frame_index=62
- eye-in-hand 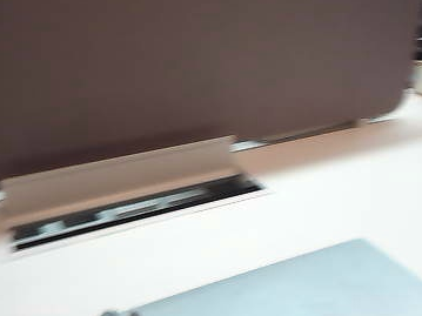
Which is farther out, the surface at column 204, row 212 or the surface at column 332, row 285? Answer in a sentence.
I'd go with the surface at column 204, row 212.
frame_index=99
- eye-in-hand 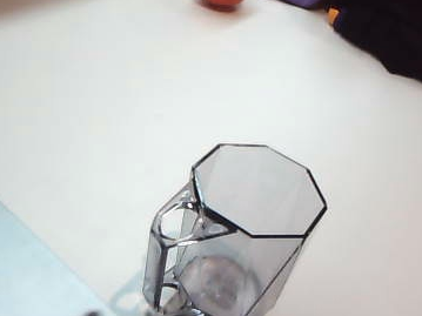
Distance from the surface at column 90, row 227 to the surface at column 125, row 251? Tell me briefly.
roughly 3.4cm
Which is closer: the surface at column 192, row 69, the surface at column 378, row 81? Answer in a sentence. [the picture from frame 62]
The surface at column 192, row 69 sits closer.
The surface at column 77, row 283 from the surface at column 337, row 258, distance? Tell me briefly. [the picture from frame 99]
Straight line: 20.3cm.
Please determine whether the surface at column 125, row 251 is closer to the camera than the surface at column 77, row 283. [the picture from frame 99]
no
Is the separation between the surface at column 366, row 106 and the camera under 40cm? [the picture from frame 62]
no
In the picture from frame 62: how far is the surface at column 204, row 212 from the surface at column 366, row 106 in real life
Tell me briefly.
About 45.3cm.
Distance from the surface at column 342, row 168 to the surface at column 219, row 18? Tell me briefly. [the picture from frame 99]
About 30.2cm apart.
